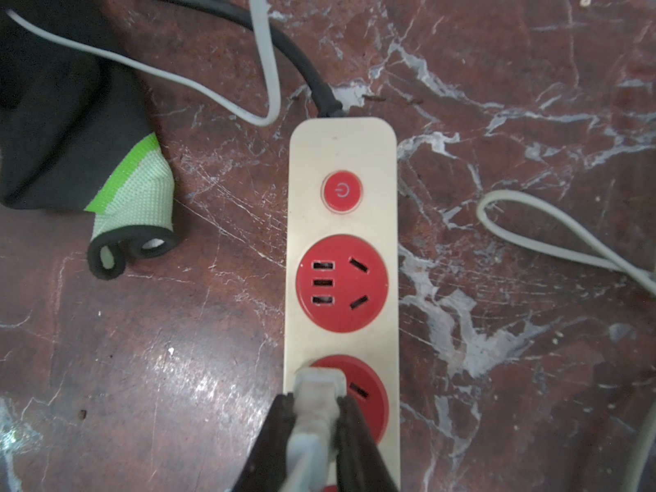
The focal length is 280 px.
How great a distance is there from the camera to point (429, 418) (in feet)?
0.443

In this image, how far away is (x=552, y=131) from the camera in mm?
149

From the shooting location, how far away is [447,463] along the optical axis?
0.436 ft

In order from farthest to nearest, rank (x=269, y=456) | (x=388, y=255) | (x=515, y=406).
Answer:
(x=515, y=406)
(x=388, y=255)
(x=269, y=456)

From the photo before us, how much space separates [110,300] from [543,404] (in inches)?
8.75

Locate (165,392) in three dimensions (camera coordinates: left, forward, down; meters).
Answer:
(0.084, 0.137, 0.071)

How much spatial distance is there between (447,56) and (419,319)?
0.429ft

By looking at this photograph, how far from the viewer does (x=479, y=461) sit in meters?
0.133

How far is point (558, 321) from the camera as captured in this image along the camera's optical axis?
0.139m

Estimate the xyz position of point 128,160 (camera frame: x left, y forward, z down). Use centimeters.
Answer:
(10.2, 13.6, -4.1)

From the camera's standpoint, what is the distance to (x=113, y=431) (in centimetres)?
13.6

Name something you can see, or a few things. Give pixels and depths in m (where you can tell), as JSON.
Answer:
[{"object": "cream power strip", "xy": [342, 149], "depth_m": 0.118}, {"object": "red button", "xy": [341, 191], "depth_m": 0.117}, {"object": "black glove", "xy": [55, 107], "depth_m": 0.132}, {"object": "white plug", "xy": [317, 381]}]

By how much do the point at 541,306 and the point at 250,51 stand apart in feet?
0.645

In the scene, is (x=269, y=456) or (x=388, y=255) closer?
(x=269, y=456)

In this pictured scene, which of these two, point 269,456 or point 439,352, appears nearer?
point 269,456

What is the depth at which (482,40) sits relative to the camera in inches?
6.07

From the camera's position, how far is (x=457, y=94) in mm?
151

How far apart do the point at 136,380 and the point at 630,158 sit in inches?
10.67
